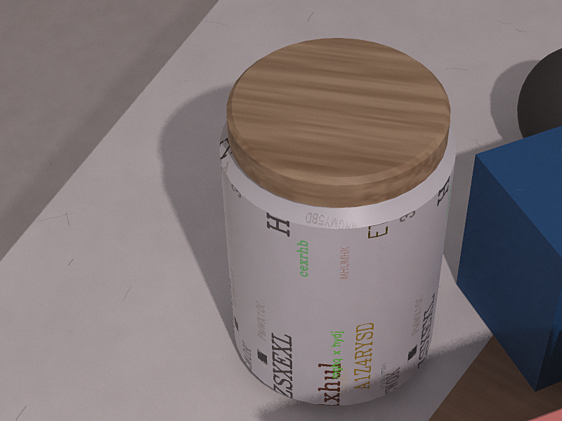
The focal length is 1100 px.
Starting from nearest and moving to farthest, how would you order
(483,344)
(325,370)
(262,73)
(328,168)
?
(328,168) → (262,73) → (325,370) → (483,344)

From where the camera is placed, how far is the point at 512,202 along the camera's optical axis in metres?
0.441

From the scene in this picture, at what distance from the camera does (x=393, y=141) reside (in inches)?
15.31

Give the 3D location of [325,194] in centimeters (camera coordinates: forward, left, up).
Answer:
(38.0, -1.5, 0.6)

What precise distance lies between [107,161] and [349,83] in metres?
0.209

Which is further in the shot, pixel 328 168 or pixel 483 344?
pixel 483 344

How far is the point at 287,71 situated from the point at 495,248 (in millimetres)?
124

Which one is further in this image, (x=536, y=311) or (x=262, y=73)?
(x=536, y=311)

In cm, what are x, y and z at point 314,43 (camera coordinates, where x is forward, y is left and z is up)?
(42.9, -1.3, 6.5)

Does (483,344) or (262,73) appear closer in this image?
(262,73)

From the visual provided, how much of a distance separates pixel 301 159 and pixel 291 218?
0.022 metres

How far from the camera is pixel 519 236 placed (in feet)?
1.459

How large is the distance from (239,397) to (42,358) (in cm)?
9.2

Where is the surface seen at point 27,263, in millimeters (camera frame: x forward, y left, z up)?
(534, 123, -26)

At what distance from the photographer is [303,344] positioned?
439 millimetres

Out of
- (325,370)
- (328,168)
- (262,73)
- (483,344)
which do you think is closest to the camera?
(328,168)

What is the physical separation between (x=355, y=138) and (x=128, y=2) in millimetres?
1718

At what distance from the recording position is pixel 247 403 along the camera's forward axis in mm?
475

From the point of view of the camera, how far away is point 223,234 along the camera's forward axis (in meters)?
0.545

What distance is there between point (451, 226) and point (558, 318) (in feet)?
0.375

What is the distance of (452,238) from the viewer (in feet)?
1.772

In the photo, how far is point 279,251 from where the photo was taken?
1.328 ft

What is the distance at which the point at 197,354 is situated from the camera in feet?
1.619
